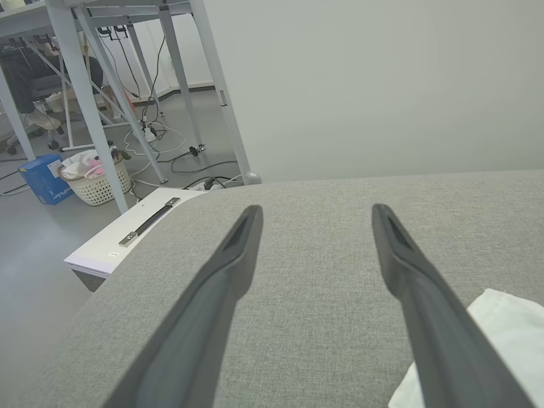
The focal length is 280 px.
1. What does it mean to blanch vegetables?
Boil them briefly, then cool them in ice water.
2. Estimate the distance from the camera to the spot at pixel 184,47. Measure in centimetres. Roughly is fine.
267 cm
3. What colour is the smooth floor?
Grey
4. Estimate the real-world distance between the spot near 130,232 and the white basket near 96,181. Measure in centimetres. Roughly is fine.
63 cm
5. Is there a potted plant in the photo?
No, there isn't.
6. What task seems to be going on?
The gripper seems to be getting ready to handle the white cloth, perhaps to pick it up or fold it.
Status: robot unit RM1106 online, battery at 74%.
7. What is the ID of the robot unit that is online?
RM1106
